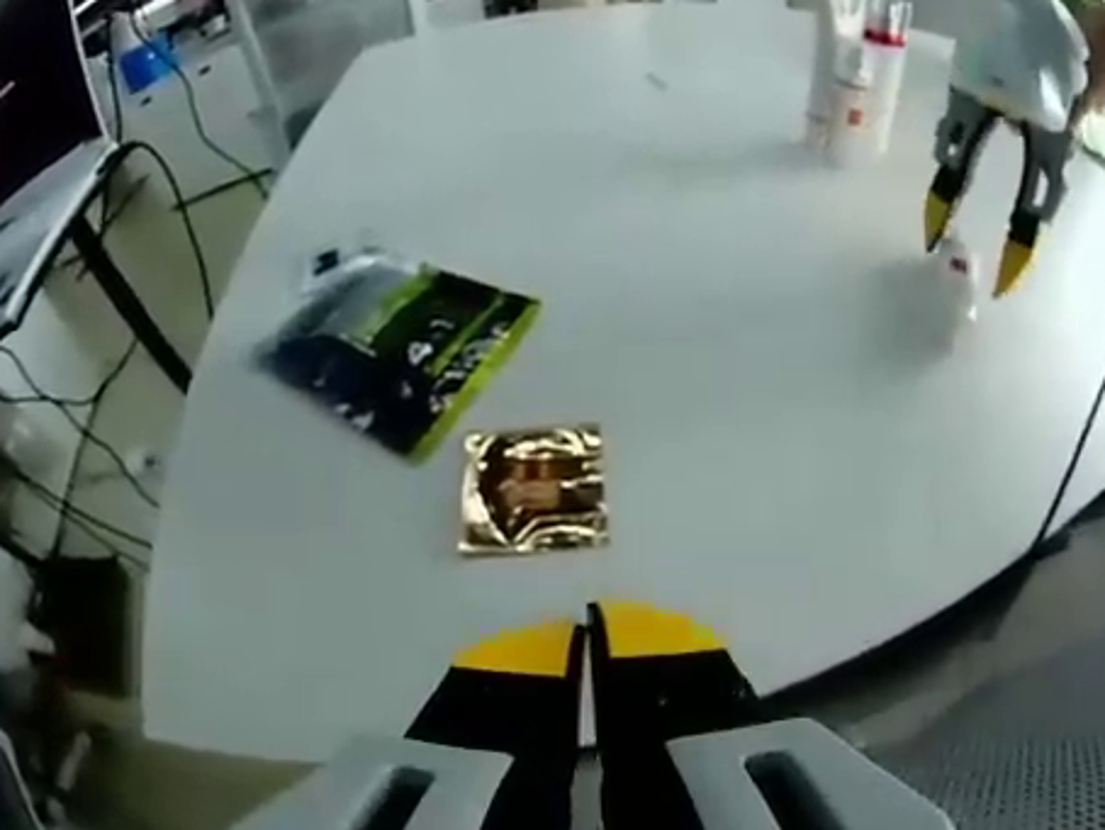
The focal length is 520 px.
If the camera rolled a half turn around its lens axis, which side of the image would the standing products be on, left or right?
Left
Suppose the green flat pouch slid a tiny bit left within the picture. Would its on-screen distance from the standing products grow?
Yes
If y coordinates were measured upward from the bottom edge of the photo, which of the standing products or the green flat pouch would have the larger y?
The standing products
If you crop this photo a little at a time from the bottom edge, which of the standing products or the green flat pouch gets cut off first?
The green flat pouch
